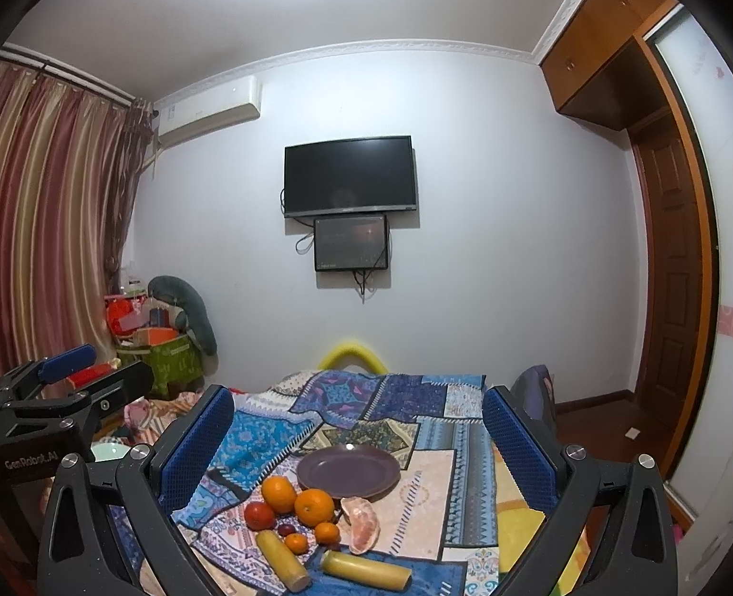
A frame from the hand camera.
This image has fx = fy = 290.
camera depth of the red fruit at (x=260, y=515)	0.33 m.
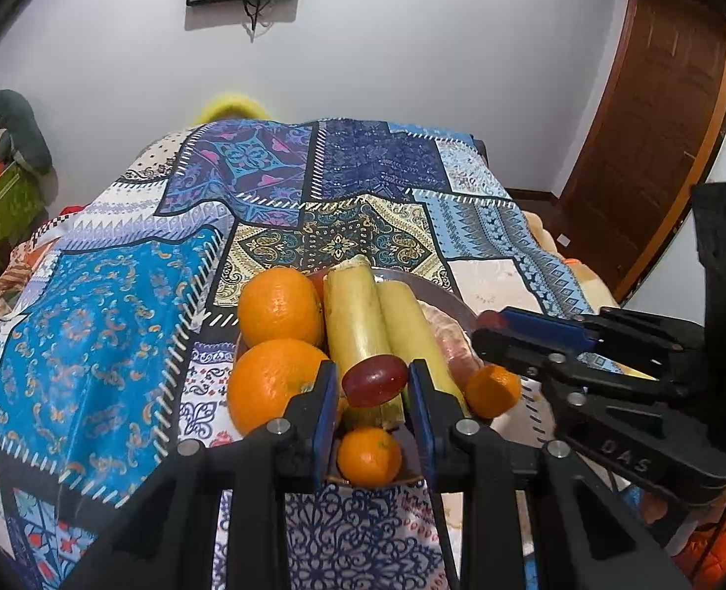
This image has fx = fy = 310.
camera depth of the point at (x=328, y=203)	0.37 m.
